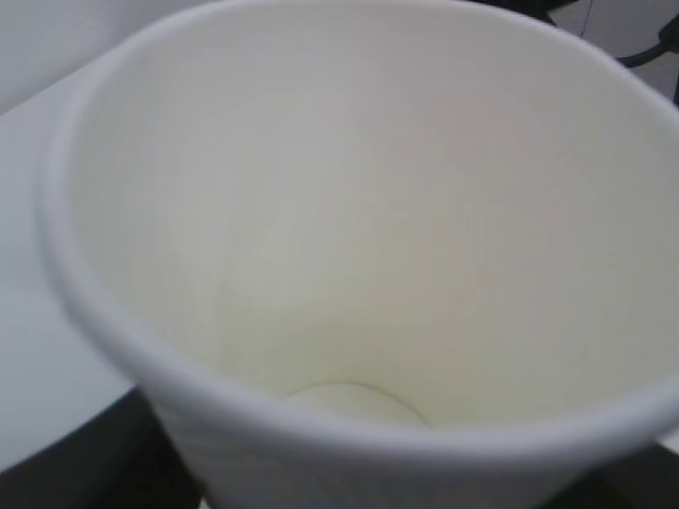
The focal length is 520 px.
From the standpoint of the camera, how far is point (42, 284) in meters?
0.32

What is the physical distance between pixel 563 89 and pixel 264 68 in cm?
5.0

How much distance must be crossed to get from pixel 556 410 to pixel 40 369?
0.27 m

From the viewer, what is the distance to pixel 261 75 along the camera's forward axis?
9.2 cm

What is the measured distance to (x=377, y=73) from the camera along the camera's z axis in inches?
3.88

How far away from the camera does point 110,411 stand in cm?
8.6

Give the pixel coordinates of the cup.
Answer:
(349, 265)

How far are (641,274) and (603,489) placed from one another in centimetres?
3.1

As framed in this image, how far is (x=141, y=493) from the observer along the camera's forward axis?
2.87 inches

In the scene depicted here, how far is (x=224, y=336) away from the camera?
0.408 ft

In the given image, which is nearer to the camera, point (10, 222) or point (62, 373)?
point (62, 373)

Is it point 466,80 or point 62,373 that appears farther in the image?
point 62,373

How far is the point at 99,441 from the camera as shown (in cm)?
7.7

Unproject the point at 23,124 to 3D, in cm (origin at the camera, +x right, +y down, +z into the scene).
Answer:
(-28.7, -10.2, 47.8)

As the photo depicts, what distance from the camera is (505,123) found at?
3.76 inches

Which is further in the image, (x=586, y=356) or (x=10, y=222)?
(x=10, y=222)

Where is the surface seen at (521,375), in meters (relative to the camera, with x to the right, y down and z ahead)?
(0.034, 0.026, 0.100)
